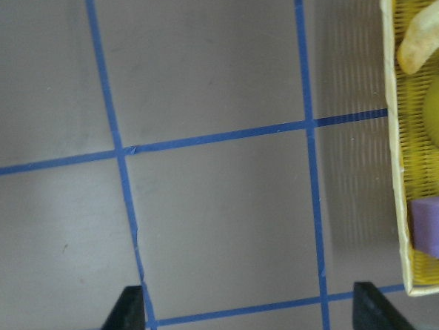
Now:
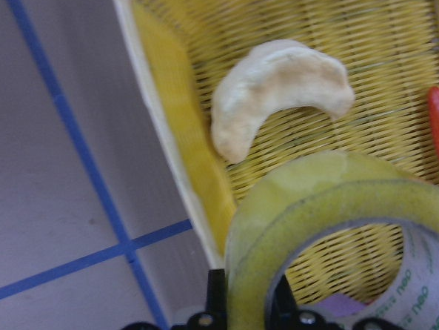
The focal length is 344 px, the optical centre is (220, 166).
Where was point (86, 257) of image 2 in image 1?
[280, 124]
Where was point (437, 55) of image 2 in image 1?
out of view
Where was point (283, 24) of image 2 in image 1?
out of view
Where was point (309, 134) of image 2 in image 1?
out of view
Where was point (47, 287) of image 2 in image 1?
[247, 140]
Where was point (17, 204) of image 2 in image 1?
[246, 74]
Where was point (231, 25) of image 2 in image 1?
out of view
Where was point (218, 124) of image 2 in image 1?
[411, 39]
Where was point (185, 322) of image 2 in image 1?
on the gripper
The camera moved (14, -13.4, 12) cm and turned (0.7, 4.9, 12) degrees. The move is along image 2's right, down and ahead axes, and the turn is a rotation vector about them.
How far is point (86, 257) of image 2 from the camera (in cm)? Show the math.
In image 1: (280, 124)
Lens distortion: small
Without the rotation = (280, 124) rotated by (-0.7, -4.9, -12) degrees = (241, 120)
Shift in x = 241 − 86 = 155 px
Pixels from centre = 241 − 220 = 21 px
Depth = (focal length × move right − pixels from centre × move ahead) / shift = (344 × 14 − 21 × 12) / 155 = (4816 − 252) / 155 = 4564 / 155 = 29.4 cm
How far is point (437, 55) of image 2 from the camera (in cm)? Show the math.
In image 1: out of view, so can't triangulate
Estimated depth ≈ 30.0 cm
